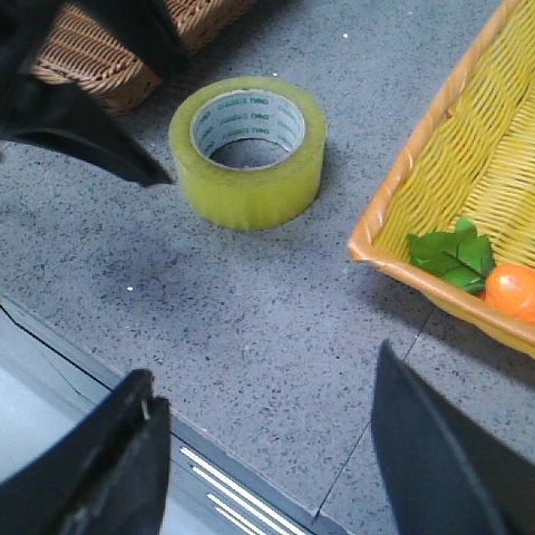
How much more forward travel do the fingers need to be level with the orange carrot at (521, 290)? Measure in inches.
7.3 inches
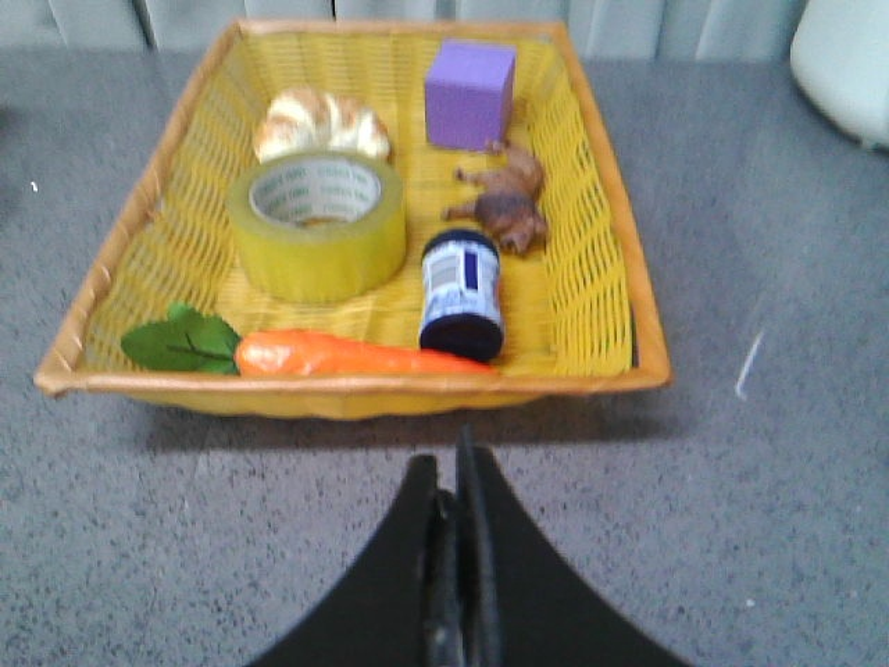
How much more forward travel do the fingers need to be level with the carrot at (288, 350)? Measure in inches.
8.7 inches
